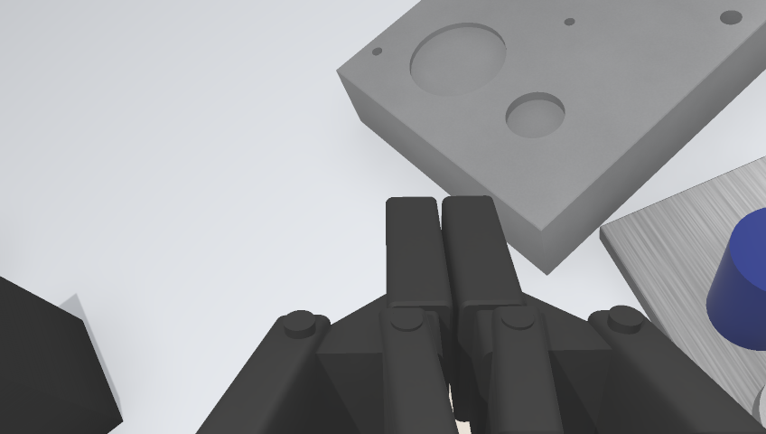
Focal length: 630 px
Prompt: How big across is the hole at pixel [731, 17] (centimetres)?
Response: roughly 1 cm

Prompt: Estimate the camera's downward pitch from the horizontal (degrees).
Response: roughly 56°

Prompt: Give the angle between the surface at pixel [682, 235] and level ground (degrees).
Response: roughly 0°

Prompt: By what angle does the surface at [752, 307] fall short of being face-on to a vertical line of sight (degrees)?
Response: roughly 90°

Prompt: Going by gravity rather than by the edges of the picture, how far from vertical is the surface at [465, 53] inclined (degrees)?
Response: roughly 90°

